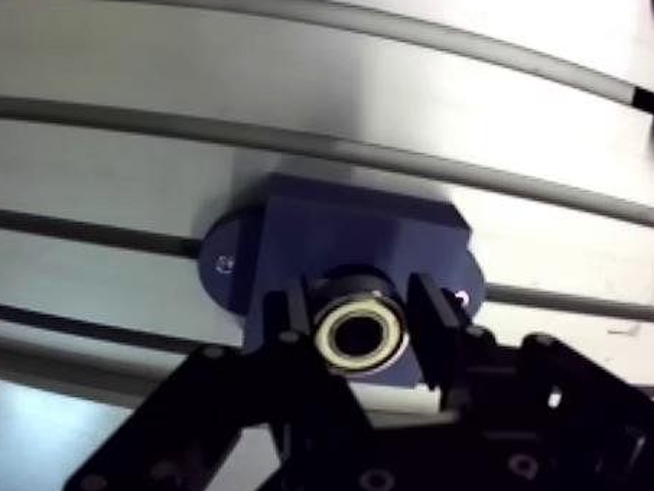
the table @ (x=85, y=83) ↔ the small round bearing @ (x=360, y=337) distance ... 5.3 inches
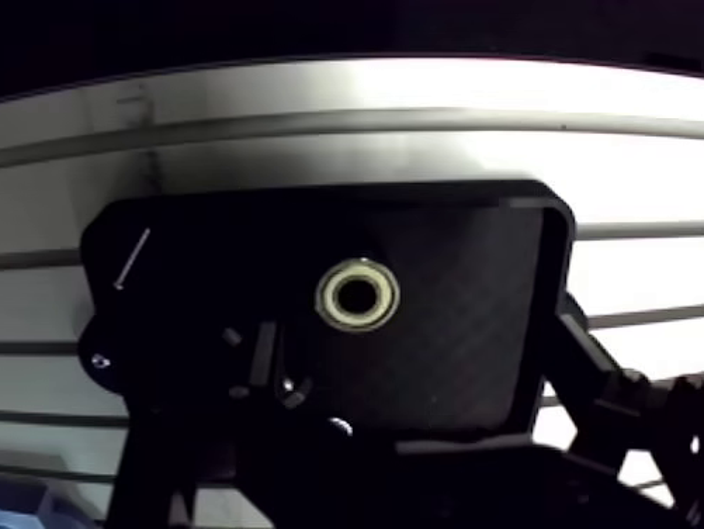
the point at (x=606, y=248) ↔ the bearing @ (x=361, y=296) distance ... 4.6 inches
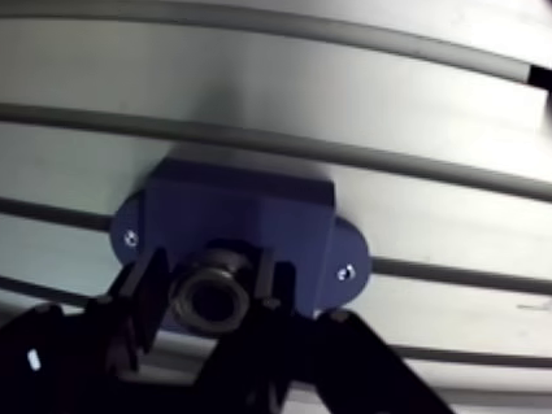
the point at (x=95, y=201) ↔ the point at (x=242, y=221) distance ... 3.1 inches
